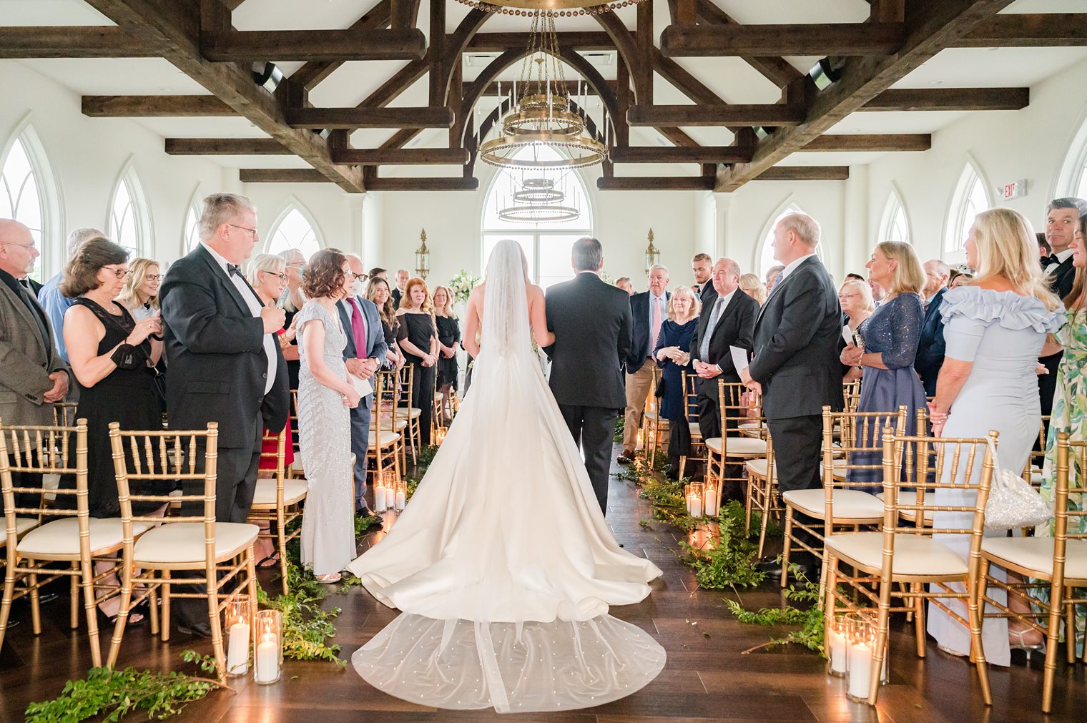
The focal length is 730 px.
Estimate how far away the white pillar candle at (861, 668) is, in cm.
269.7
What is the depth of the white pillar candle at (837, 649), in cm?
288.7
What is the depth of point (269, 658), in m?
2.81
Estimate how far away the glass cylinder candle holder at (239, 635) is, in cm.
288.7
